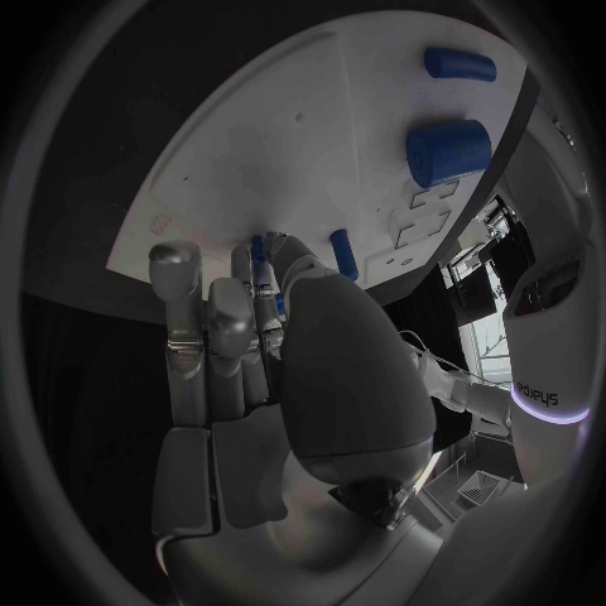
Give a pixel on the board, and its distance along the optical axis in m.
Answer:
[291,126], 0.062 m

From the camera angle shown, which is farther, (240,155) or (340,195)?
(340,195)

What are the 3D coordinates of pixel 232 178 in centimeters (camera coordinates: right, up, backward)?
(-3.5, 5.3, -7.7)

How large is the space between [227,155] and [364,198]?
0.378 feet

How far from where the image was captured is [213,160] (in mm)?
65

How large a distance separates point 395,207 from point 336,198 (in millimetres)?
85

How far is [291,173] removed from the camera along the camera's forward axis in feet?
0.278

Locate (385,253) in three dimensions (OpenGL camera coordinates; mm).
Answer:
(127, 58, -227)

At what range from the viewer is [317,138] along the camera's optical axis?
70 millimetres

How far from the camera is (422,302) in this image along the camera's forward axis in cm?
123.9

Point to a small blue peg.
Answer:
(258,248)

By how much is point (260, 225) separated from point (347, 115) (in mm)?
79

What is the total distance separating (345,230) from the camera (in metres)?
0.143

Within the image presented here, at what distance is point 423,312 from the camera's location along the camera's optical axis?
4.025 feet

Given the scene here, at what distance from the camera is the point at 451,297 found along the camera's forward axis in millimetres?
1175

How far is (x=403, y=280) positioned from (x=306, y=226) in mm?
402

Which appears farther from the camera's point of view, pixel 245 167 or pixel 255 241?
pixel 255 241

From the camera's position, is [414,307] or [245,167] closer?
[245,167]

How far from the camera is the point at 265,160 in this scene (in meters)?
0.074
